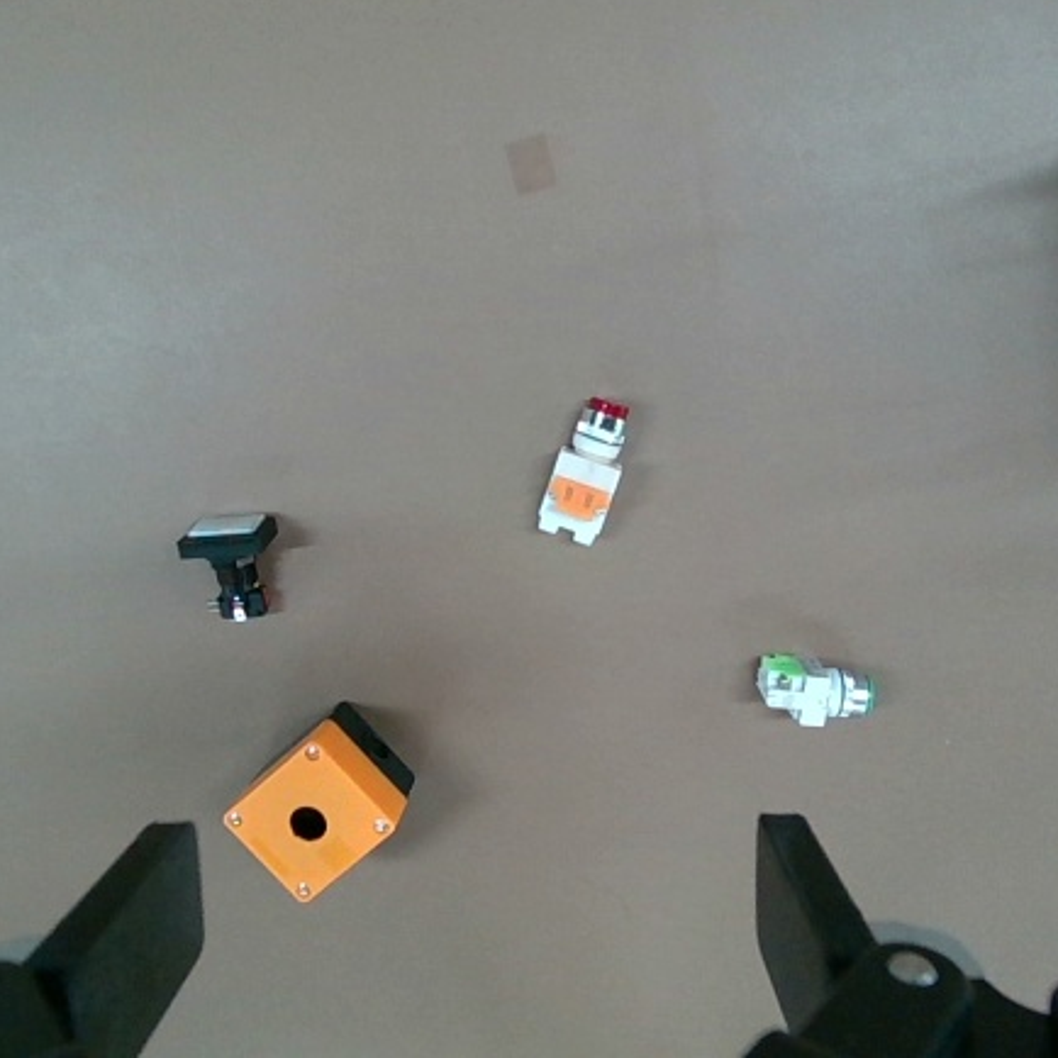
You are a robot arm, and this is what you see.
the orange box at (327, 803) how wide
In inches, please.
That'd be about 3.8 in.
distance from camera to the orange box at (327, 803)? In inches, please.
Its depth is about 21.3 in.
